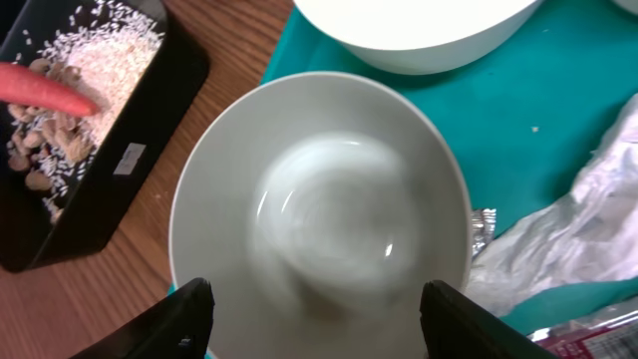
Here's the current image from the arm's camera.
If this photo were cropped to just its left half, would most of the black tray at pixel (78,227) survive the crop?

yes

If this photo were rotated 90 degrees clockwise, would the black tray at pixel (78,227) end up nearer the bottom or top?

top

